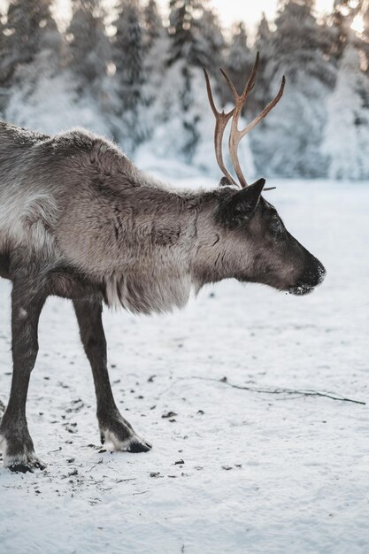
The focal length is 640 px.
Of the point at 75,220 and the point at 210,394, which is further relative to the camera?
the point at 210,394

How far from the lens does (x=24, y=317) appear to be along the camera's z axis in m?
3.33

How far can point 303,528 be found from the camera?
2.53 meters

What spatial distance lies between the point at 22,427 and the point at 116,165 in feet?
5.01

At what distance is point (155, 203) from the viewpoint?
11.8 feet

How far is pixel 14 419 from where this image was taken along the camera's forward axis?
10.9 ft

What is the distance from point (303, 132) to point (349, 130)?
2096mm

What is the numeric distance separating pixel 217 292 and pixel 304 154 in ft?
39.4

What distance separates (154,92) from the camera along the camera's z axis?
63.5ft

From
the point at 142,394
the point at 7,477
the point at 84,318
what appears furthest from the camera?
the point at 142,394

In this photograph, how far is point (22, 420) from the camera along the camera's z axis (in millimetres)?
3342

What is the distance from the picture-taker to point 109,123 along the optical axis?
1855cm

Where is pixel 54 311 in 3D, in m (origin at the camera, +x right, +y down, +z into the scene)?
(-1.57, 0.41, 7.73)

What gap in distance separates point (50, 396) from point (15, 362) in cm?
111

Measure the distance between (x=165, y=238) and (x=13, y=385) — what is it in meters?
1.13

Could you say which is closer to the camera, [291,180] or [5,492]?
[5,492]

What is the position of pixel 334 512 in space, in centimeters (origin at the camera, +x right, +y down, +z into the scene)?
(62, 98, 264)

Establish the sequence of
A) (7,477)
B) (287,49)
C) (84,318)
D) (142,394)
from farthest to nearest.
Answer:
(287,49)
(142,394)
(84,318)
(7,477)

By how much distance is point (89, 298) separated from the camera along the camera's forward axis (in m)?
3.66

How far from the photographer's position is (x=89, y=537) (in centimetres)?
248

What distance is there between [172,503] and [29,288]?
130 cm

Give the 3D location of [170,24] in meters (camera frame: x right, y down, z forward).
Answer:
(-0.42, -7.45, 18.83)

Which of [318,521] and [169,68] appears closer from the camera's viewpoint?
[318,521]
